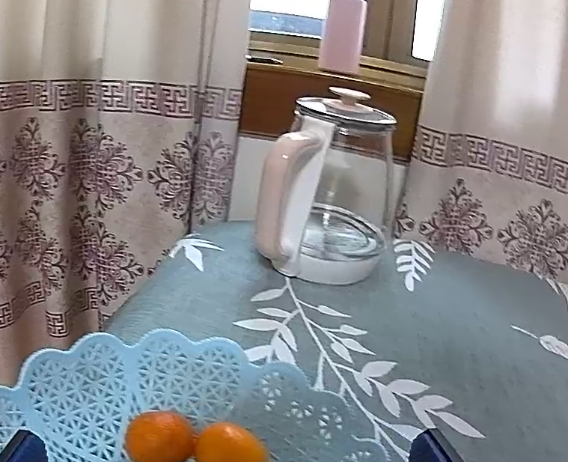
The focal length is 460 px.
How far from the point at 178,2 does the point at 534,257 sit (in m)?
0.664

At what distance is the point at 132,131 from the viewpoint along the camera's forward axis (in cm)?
65.4

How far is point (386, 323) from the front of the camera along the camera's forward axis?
17.34 inches

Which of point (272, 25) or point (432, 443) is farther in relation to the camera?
point (272, 25)

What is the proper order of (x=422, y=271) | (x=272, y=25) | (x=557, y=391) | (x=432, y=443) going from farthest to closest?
(x=272, y=25)
(x=422, y=271)
(x=557, y=391)
(x=432, y=443)

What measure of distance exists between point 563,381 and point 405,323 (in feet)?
0.602

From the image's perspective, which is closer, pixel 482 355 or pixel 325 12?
pixel 482 355

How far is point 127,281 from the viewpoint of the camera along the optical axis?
0.725 meters

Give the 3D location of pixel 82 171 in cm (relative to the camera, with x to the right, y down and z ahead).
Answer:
(-32.5, -10.6, 70.3)

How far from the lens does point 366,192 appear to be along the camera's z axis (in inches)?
20.55

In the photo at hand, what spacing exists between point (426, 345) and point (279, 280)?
0.172 m

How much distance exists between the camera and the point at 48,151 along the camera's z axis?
2.107 ft

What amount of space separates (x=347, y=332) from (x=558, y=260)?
473 mm

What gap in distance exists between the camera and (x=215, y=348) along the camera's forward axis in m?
0.282

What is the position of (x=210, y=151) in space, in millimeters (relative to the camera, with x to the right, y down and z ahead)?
(-109, -123, 693)

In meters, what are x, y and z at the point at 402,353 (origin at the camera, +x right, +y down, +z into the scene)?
(0.109, 0.106, 0.397)

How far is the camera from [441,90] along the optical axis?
1.960ft

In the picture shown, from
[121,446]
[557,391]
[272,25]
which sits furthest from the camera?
[272,25]

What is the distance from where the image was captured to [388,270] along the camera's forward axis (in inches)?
22.03

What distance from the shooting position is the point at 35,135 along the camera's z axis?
0.642 metres

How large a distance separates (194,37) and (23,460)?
2.061 feet

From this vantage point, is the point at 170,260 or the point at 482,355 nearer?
the point at 482,355

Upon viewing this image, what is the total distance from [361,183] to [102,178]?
412mm
